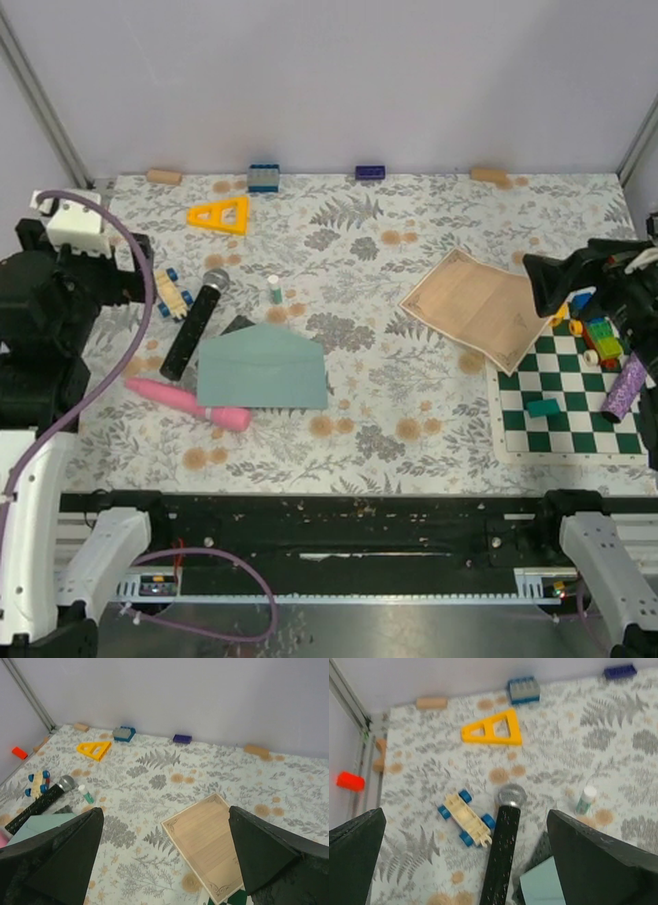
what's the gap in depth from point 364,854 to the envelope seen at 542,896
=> Roughly 29.6 cm
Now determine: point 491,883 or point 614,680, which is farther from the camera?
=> Point 614,680
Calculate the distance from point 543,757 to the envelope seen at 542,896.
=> Roughly 27.6 cm
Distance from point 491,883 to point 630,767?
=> Roughly 34.6 cm
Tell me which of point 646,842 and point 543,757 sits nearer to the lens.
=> Point 646,842
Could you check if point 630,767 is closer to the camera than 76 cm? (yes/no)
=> Yes
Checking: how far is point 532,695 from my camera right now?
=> Roughly 65.0 cm
